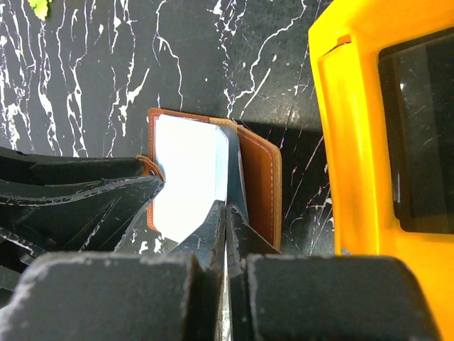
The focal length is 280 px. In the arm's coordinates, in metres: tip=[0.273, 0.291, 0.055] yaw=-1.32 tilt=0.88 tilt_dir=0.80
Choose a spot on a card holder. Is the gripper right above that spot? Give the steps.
Card holder: pixel (262, 161)
Spot straight below the gripper: (250, 199)
Gap right in the image: about 0.009 m
Gap up in the image: about 0.024 m
Image right, in the arm's axes = (cos(yaw), sin(yaw)) = (cos(-1.32), sin(-1.32)) = (0.248, -0.969)
Image up, in the arm's axes = (-sin(yaw), cos(yaw)) = (0.969, 0.248)
Move = gap right * image right + gap up * image up = 0.009 * (0.248, -0.969) + 0.024 * (0.969, 0.248) = (0.025, -0.003) m
Target = tip + move = (0.273, 0.291) + (0.025, -0.003) = (0.298, 0.288) m
Distance to move = sqrt(0.025^2 + (-0.003)^2) = 0.025 m
Lined up (within 0.02 m)? 0.025 >= 0.02, so no
